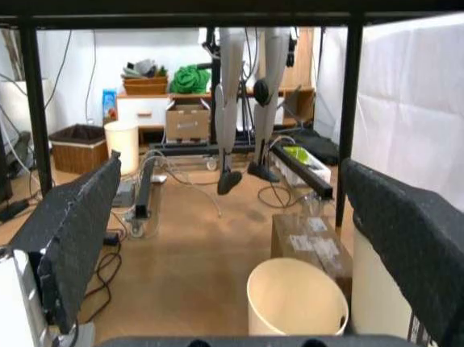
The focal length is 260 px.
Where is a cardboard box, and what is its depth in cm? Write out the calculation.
Location: (186, 119)
Edge pixels: (166, 122), (208, 122)
Apparent size = 208 − 166 = 42 px
Real size ≈ 34.0 cm
Distance = focal length × real size ÷ apparent size = 260 × 34.0 ÷ 42 = 210.5 cm
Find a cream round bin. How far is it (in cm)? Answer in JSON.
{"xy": [294, 299], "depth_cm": 70.9}
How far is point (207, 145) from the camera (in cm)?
200.6
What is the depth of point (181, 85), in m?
2.257
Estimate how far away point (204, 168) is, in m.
2.016
